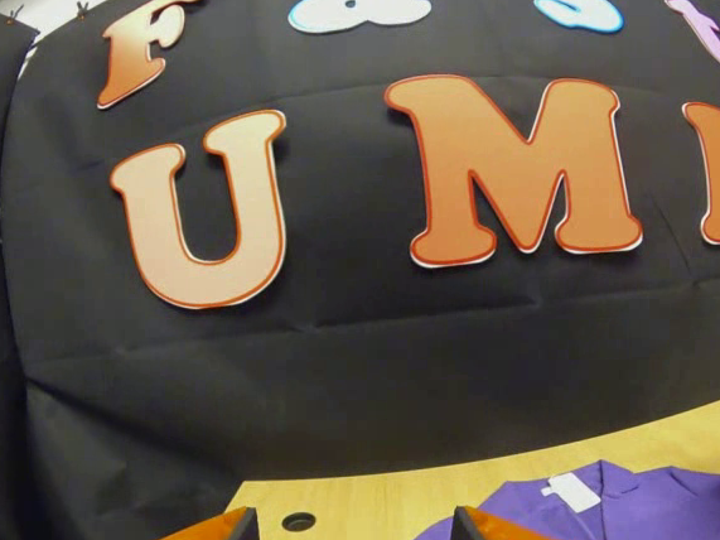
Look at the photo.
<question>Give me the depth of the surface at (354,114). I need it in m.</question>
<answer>0.574 meters.</answer>
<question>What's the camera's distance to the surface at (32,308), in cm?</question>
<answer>61.1 centimeters.</answer>
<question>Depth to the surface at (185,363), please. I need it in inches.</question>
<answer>24.5 inches.</answer>
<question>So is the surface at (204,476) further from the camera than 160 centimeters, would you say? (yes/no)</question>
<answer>No.</answer>
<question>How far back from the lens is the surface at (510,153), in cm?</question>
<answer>55.6 centimeters.</answer>
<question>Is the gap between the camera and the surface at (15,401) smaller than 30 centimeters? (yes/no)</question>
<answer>No.</answer>
